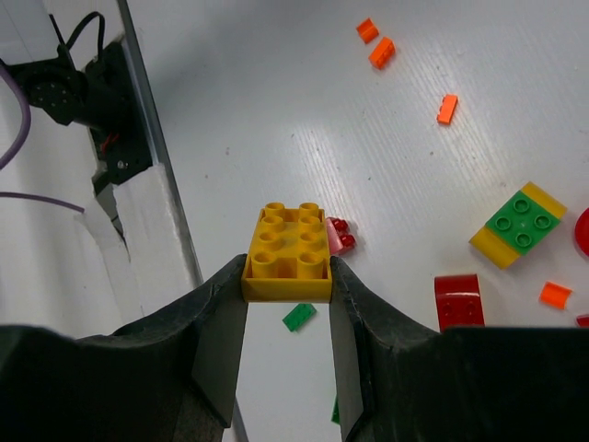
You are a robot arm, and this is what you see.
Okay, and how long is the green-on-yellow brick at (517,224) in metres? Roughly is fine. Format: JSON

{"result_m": 0.06}

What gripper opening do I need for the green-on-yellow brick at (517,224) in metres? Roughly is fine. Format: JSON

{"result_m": 0.03}

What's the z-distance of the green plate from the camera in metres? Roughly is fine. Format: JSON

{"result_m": 0.35}

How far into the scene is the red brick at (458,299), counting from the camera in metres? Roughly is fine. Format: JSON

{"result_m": 0.27}

